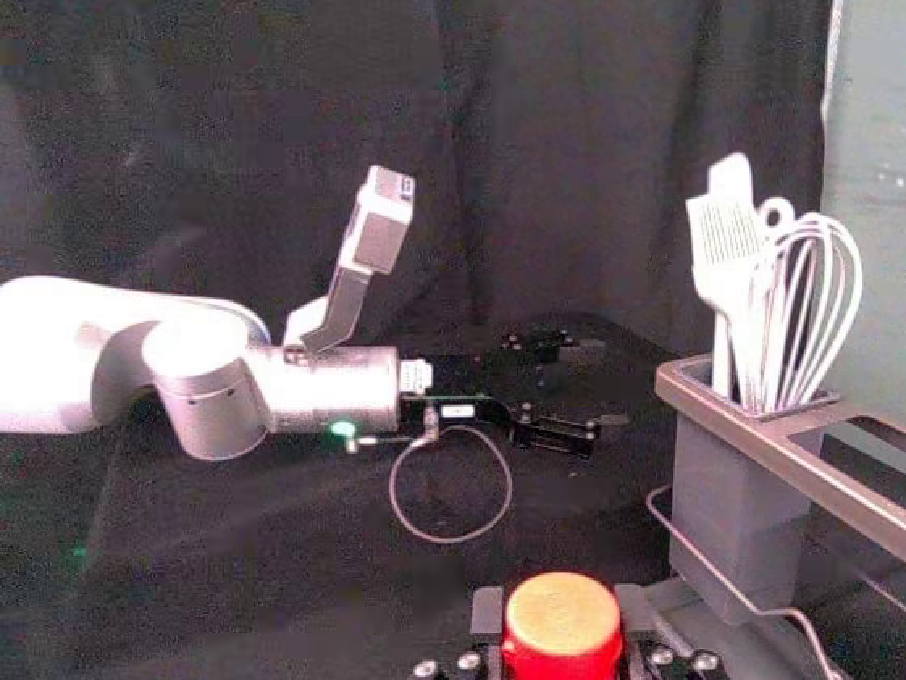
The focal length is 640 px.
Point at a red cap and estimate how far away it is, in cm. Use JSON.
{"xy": [562, 642], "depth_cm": 13.1}
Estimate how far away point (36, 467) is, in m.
0.732
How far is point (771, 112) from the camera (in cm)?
82.0
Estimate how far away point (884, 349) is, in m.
0.831
